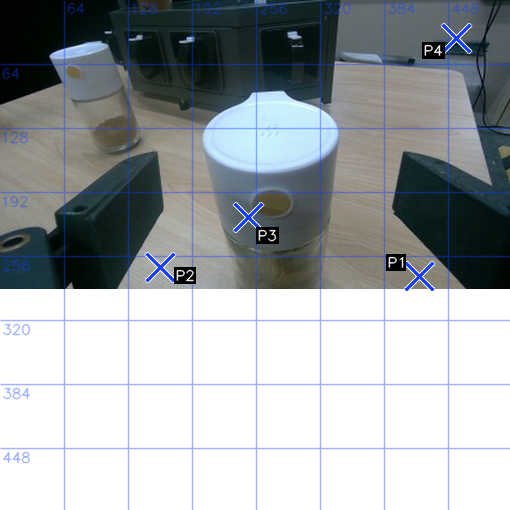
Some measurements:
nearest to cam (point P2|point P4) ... Point P2
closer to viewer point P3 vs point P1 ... Point P3
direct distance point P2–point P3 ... 140 mm
